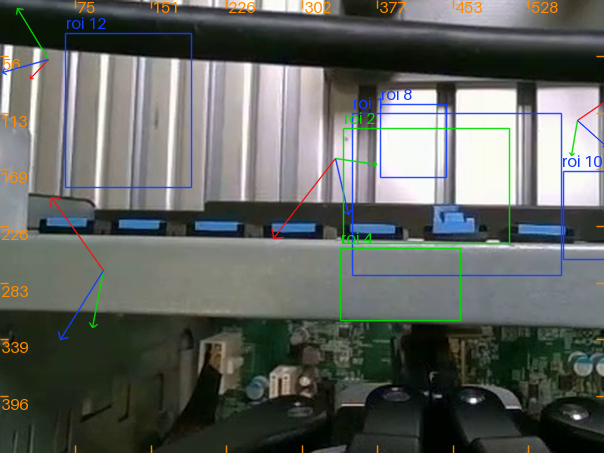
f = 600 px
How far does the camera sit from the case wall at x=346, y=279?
From where the picture was taken, the case wall at x=346, y=279 is about 126 millimetres away.
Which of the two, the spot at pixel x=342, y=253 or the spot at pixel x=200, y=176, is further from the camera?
Of the spot at pixel x=342, y=253 and the spot at pixel x=200, y=176, the one sitting further away is the spot at pixel x=200, y=176.
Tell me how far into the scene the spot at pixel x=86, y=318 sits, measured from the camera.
In camera coordinates, the spot at pixel x=86, y=318 has a depth of 202 millimetres.
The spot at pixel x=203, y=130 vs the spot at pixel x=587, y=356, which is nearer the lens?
Checking the spot at pixel x=203, y=130 against the spot at pixel x=587, y=356, the one with less depth is the spot at pixel x=587, y=356.
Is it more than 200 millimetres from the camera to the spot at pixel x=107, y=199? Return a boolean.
true
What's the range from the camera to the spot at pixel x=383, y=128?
In this image, the depth of the spot at pixel x=383, y=128 is roughly 297 millimetres.
